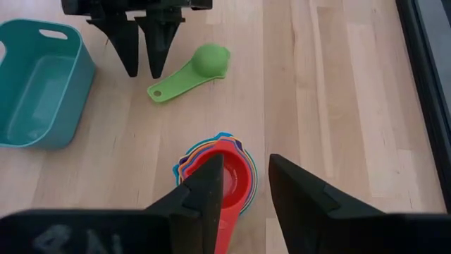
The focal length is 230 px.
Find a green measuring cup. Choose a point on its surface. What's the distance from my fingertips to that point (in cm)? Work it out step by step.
Where the fingertips would meet: pixel (246, 165), depth ≈ 10.9 cm
Green measuring cup: pixel (188, 74), depth ≈ 33.0 cm
Forward = object depth - fingertip depth = 33.0 - 10.9 = 22.1 cm
Right of the fingertips ≈ -6.1 cm
Down from the fingertips ≈ -9.3 cm
Total distance = sqrt(forward^2 + right^2 + down^2) = sqrt(22.1^2 + (-6.1)^2 + (-9.3)^2) = 24.7 cm
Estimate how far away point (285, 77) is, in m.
0.34
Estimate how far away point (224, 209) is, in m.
0.21
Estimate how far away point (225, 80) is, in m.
0.33
